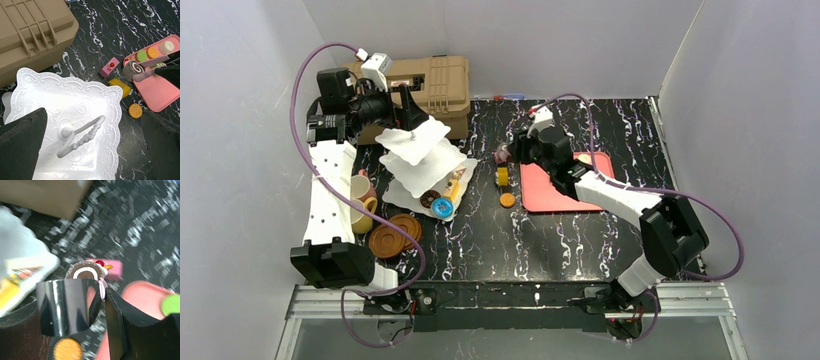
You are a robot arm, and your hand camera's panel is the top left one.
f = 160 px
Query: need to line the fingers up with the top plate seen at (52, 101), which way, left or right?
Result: left
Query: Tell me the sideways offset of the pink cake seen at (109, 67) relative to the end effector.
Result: right: 2 in
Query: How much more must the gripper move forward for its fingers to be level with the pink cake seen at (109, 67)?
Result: around 12 in
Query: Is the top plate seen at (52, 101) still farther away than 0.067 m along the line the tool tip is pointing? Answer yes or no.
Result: no
